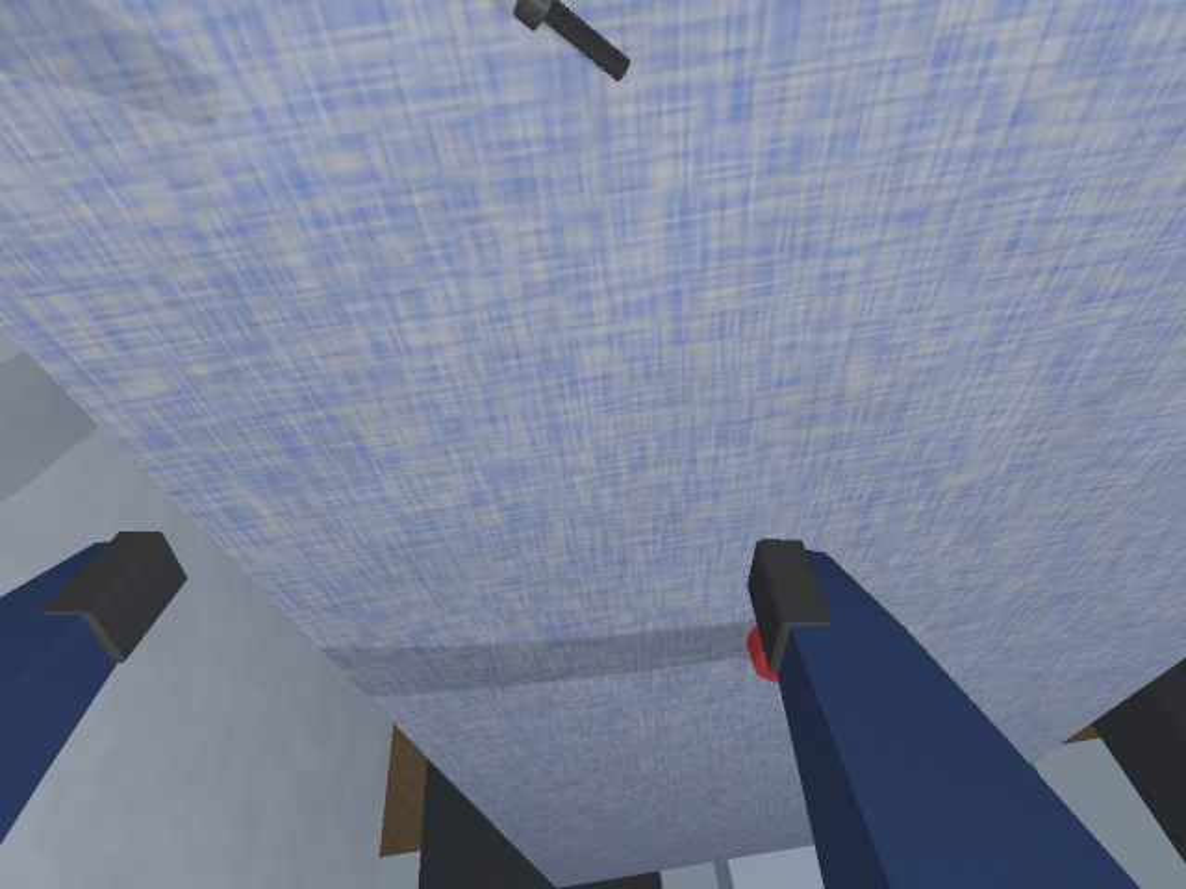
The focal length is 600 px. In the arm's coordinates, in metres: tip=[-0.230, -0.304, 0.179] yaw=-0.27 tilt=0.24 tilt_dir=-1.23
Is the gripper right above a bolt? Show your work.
Bolt: pixel (573, 34)
Spot straight below the gripper: (475, 200)
Error right in the picture ≈ 0.029 m
Error up in the picture ≈ 0.042 m
Picture right, in the arm's axes = (cos(yaw), sin(yaw)) = (cos(-0.27), sin(-0.27)) = (0.964, -0.267)
Picture up, in the arm's axes = (-sin(yaw), cos(yaw)) = (0.267, 0.964)
Move = error right × picture right + error up × picture up = 0.029 × (0.964, -0.267) + 0.042 × (0.267, 0.964) = (0.039, 0.033) m
Target = tip + move = (-0.230, -0.304) + (0.039, 0.033) = (-0.191, -0.271) m
Length of the move = √(0.039² + 0.033²) = 0.051 m
Lined up (within 0.02 m)? 0.051 ≥ 0.02, so no
